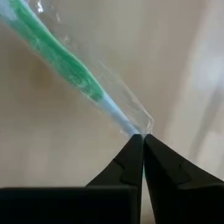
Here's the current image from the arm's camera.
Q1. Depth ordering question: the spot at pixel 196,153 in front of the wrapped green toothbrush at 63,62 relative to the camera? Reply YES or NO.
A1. NO

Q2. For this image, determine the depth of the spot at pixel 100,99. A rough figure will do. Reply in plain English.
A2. The distance from the camera to the spot at pixel 100,99 is 13 cm.

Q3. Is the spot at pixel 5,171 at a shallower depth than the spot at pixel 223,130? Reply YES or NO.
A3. YES

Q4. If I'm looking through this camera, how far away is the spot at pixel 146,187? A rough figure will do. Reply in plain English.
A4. The depth at the spot at pixel 146,187 is 16 cm.

